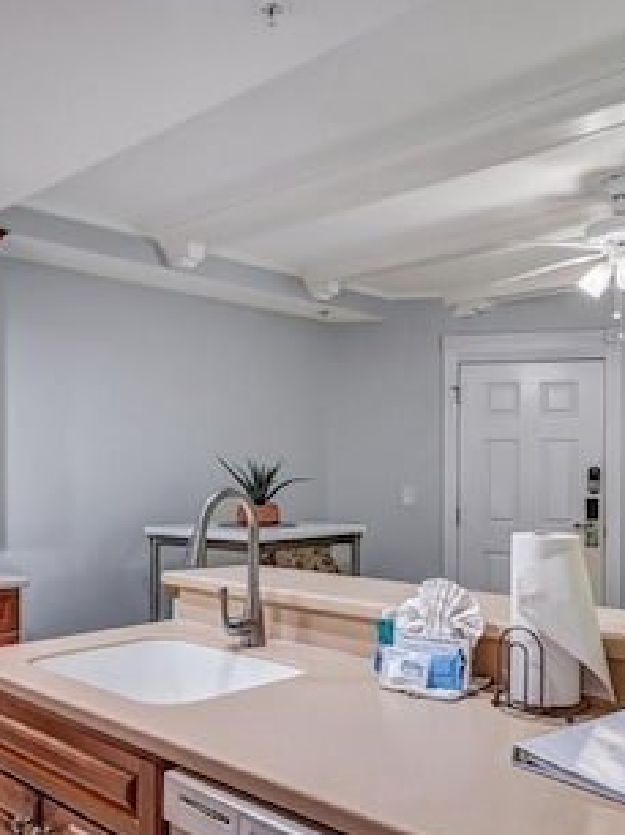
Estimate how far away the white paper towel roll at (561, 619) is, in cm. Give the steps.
Endpoints: (559, 531), (559, 707)
Real size ≈ 29.6 cm
Apparent size = 707 − 531 = 176 px
Focal length ≈ 820 px
Depth = focal length × real size ÷ apparent size = 820 × 29.6 ÷ 176 = 137.9 cm
